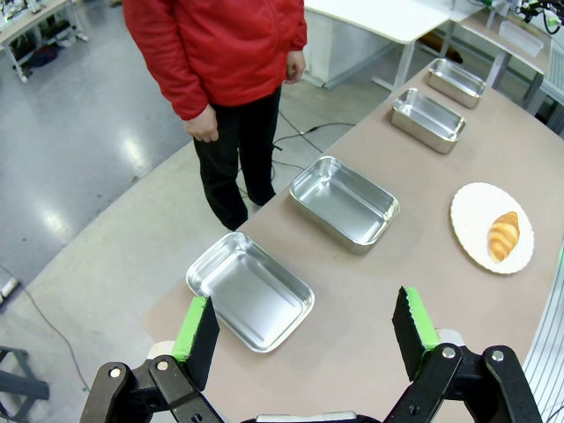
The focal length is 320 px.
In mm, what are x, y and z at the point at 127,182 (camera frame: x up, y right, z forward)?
(203, -939, 1780)

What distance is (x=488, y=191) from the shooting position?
62.7 cm

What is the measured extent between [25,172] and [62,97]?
91.2cm

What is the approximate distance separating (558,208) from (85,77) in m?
3.479

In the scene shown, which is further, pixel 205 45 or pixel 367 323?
pixel 205 45

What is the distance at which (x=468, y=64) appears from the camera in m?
2.720

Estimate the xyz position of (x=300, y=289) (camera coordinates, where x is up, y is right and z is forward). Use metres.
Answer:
(-0.114, 0.028, 0.488)

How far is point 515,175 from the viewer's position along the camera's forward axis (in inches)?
26.34

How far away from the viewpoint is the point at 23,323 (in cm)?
128.8

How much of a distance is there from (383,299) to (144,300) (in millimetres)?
1253

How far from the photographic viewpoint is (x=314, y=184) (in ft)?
2.026

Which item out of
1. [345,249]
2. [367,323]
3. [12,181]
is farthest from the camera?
[12,181]

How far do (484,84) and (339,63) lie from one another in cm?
154.1

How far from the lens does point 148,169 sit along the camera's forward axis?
1832 mm

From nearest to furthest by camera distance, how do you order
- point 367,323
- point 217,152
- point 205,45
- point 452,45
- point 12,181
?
1. point 367,323
2. point 205,45
3. point 217,152
4. point 12,181
5. point 452,45

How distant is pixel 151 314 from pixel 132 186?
4.844 feet

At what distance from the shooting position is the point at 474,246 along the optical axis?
1.830ft

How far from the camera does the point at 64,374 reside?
1.180 metres

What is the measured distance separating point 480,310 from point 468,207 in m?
0.225

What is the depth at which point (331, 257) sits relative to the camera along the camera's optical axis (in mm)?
559

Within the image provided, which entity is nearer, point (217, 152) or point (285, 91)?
point (217, 152)

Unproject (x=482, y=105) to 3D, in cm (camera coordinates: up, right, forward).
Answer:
(34.6, 62.4, 82.1)

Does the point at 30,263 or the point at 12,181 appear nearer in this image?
the point at 30,263
